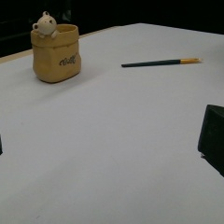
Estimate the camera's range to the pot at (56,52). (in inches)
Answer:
12 inches
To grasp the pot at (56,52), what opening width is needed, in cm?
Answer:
8 centimeters
